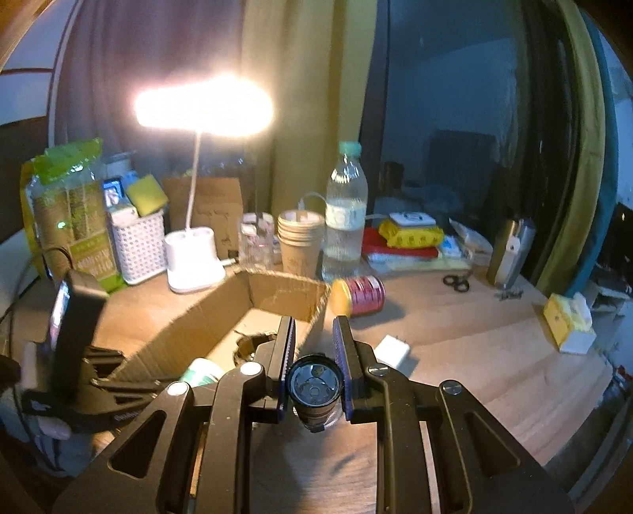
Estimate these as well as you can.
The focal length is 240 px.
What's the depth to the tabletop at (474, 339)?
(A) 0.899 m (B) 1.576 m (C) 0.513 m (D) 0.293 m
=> D
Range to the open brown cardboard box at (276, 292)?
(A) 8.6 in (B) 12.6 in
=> B
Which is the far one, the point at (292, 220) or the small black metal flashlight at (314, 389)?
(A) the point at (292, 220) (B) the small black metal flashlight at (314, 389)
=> A
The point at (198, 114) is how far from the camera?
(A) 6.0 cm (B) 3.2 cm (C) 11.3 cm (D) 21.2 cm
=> D
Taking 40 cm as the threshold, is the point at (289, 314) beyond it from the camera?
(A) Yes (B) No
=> B
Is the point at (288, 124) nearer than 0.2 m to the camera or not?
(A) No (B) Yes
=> A
